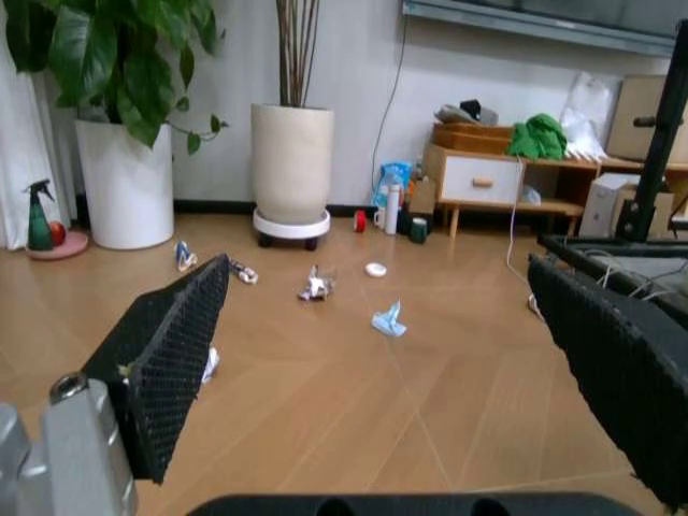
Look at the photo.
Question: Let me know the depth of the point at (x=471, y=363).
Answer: 1.078 m.

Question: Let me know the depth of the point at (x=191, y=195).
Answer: 2.033 m.

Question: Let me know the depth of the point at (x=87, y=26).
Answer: 1.216 m.

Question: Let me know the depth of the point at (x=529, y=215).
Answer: 2.388 m.

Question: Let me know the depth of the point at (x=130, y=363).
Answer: 0.070 m.

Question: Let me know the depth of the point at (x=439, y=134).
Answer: 2.075 m.

